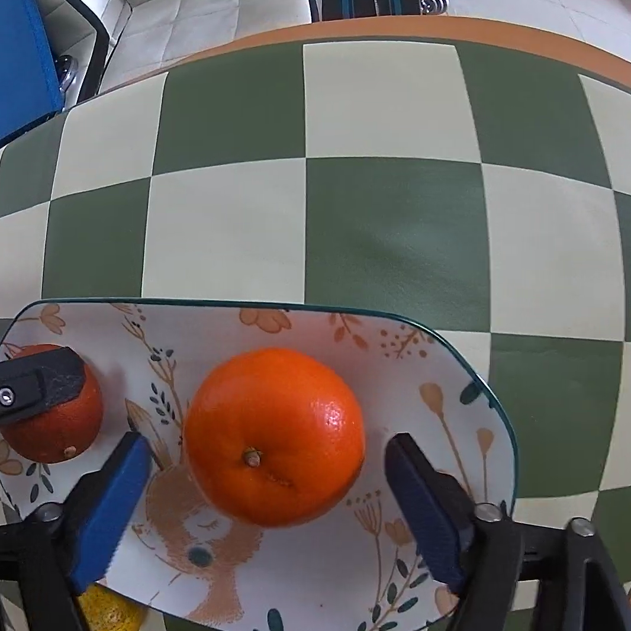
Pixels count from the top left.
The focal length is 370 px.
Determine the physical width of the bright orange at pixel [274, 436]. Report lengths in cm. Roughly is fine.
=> Somewhere near 6 cm.
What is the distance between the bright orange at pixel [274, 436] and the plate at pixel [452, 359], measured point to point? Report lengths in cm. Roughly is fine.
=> roughly 6 cm
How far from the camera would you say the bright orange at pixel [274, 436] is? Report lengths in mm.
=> About 100 mm from the camera.
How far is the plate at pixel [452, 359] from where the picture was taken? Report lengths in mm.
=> Its depth is about 110 mm.
